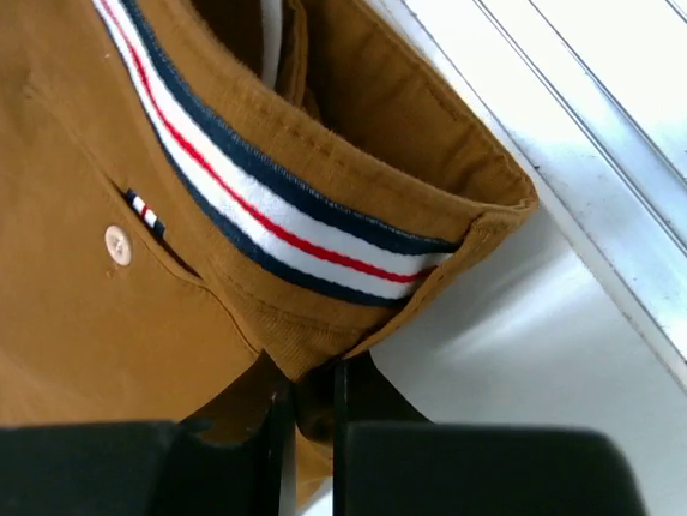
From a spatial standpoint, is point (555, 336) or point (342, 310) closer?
point (342, 310)

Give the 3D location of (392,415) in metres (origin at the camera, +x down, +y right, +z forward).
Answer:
(0.026, 0.008, 0.078)

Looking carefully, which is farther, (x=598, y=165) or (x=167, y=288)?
(x=167, y=288)

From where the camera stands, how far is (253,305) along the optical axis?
107 millimetres

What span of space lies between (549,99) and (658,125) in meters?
0.03

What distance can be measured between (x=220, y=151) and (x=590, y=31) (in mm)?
90

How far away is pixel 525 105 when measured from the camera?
123mm

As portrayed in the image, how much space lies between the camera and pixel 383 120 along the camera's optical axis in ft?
0.46

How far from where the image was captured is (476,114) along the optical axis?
130 millimetres

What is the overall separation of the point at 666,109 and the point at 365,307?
81 millimetres

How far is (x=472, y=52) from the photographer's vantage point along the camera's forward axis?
127mm

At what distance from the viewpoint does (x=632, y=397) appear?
0.397ft

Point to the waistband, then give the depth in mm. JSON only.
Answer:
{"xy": [266, 208], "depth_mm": 98}

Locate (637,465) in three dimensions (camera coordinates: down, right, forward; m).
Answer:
(0.054, 0.077, 0.122)

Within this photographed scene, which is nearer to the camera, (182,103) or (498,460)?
(498,460)

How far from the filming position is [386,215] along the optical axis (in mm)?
97

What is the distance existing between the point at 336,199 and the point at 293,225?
0.034ft

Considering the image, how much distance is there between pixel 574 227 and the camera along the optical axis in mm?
121
